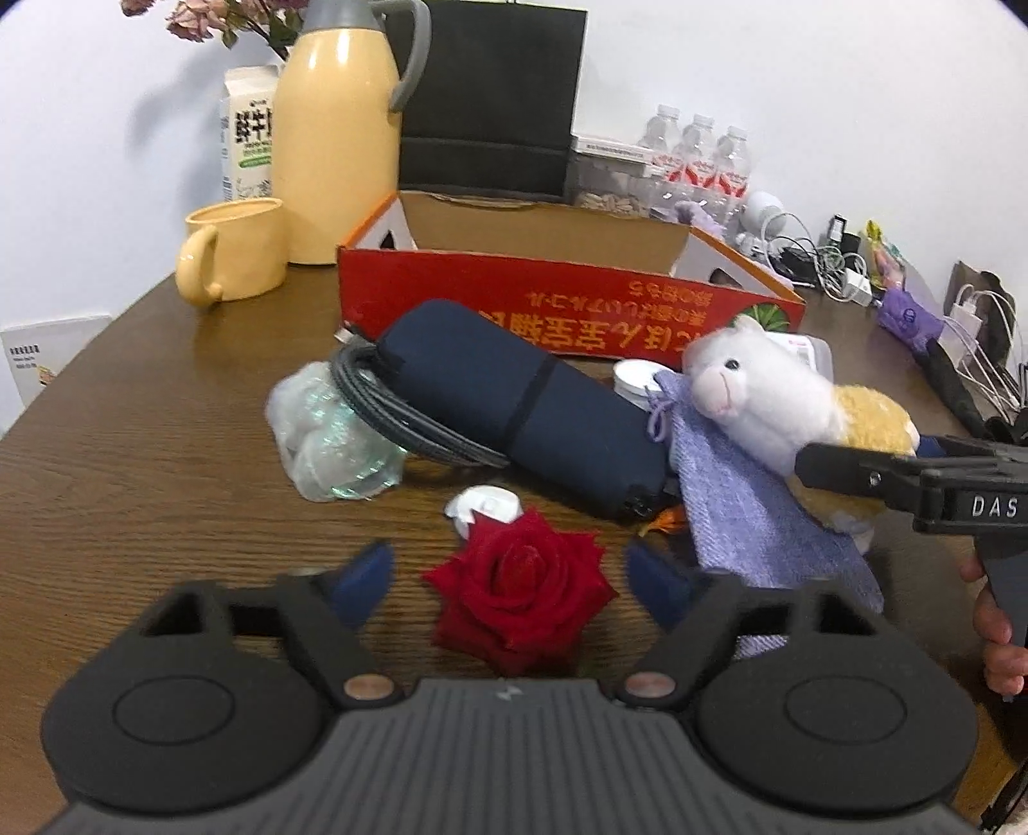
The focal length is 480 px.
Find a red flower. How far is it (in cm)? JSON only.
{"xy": [522, 589], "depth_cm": 13.9}
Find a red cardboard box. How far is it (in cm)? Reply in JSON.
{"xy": [583, 282], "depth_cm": 28.1}
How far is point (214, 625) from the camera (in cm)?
7.1
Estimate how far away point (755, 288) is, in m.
0.360
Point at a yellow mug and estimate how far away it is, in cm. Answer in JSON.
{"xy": [233, 253], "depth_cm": 33.4}
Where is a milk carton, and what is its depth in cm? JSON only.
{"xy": [248, 97], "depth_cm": 39.0}
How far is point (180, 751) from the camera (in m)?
0.037
